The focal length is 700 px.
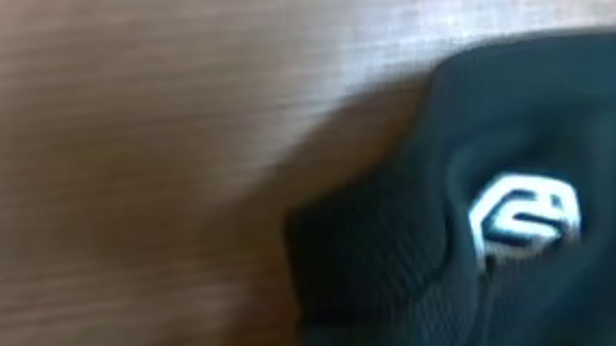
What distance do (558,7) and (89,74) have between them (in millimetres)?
95

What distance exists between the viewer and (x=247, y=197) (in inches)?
5.52

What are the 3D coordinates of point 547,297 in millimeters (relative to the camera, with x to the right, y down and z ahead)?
(49, 25, 138)

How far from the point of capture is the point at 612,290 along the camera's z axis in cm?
13.8

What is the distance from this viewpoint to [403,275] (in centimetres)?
10.8

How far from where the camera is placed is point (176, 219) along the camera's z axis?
0.140 m

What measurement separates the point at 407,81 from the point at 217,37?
1.51 inches

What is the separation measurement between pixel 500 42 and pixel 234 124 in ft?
0.184

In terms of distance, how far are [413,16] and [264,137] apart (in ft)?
0.127

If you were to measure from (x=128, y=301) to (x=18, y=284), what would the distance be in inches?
0.78

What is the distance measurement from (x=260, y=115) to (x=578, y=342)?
7.9cm

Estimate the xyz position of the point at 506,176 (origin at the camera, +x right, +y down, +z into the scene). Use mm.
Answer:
(40, 1, 137)

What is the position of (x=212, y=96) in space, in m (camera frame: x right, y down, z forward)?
(-0.018, -0.015, 0.140)

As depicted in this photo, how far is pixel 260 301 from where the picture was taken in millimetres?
140

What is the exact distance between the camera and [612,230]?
0.138m

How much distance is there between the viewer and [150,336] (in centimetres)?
14.0

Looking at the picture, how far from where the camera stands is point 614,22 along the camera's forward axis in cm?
14.0

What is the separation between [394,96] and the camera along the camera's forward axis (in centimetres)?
14.0
